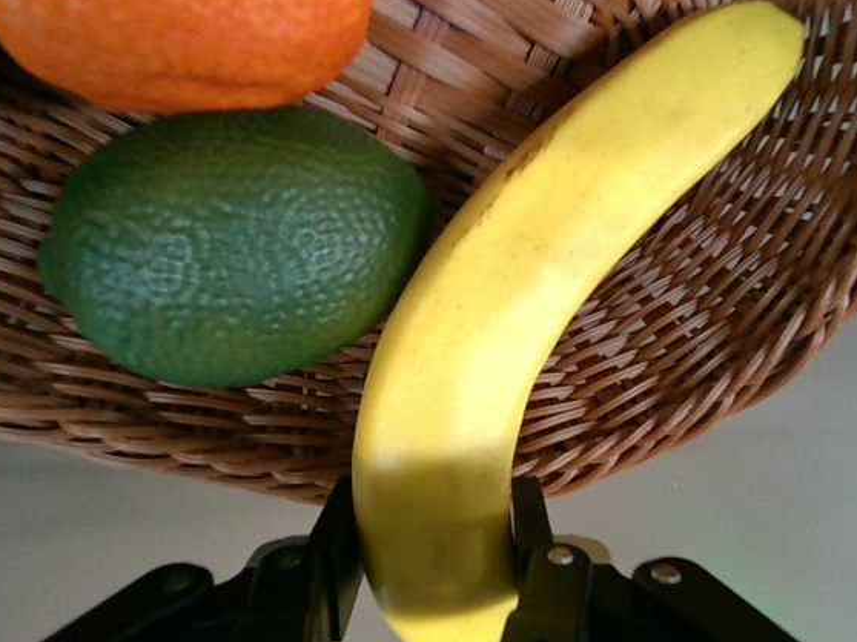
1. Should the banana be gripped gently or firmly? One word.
Gently
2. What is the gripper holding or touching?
The gripper has a yellow banana between its fingers.
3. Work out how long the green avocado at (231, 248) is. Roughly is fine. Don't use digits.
Three inches
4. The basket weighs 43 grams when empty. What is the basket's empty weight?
43 grams
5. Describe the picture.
A black gripper has a banana between its fingers at a woven basket that also holds a green, bumpy-skinned fruit and an orange fruit.
